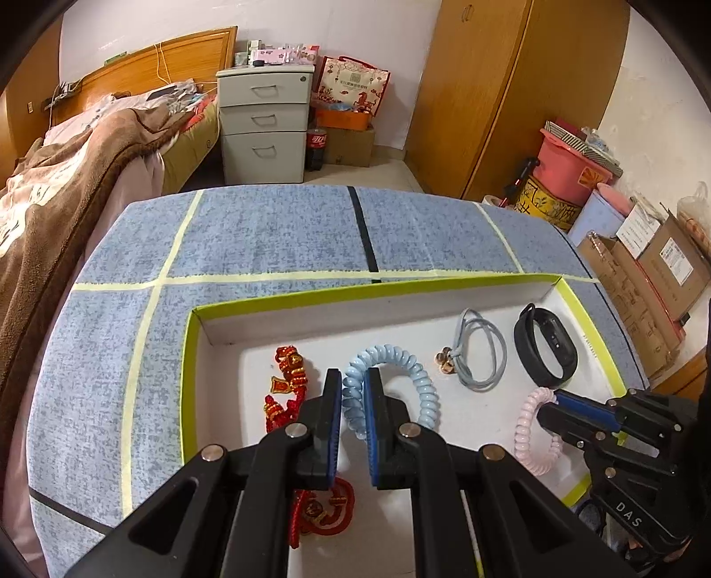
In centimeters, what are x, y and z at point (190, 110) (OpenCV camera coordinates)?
(-67.7, -82.7, 77.8)

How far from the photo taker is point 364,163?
140.0cm

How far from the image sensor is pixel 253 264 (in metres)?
0.183

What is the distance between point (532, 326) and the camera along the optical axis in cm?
16.5

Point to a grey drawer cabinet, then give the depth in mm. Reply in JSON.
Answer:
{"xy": [264, 121], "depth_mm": 912}

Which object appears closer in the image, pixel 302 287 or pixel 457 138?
pixel 302 287

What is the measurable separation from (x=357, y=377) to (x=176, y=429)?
0.100 m

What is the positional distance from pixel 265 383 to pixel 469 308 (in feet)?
0.457

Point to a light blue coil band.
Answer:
(421, 382)

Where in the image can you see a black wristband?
(545,352)

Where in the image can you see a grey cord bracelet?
[483, 357]

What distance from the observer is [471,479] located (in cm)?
6.2

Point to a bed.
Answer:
[67, 178]

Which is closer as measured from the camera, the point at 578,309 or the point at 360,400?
the point at 360,400

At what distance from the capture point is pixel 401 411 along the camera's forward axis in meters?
0.090

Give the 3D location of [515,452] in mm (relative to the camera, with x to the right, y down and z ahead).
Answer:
(95, 84, 120)

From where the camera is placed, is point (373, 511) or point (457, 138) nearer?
point (373, 511)

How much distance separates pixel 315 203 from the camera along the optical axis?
0.235 m

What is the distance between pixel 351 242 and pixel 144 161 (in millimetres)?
679

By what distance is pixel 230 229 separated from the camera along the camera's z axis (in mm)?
202

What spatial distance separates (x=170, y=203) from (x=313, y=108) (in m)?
1.251

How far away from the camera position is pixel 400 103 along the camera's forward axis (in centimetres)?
126.9

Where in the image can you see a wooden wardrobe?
(501, 89)
